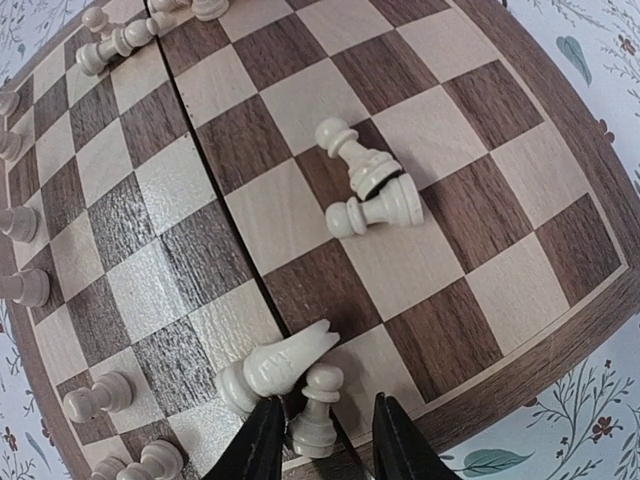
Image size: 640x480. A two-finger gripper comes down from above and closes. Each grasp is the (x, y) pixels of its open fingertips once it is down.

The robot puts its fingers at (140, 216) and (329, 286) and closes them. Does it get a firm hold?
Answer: No

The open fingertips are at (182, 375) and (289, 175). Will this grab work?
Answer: No

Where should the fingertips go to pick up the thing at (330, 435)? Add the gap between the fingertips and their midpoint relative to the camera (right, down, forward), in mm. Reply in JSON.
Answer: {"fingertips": [[193, 419], [404, 337]], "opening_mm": 77, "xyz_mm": [-10, 46, 99]}

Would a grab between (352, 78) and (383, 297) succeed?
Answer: Yes

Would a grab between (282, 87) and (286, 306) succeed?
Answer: No

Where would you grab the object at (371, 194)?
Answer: [[288, 189], [437, 166]]

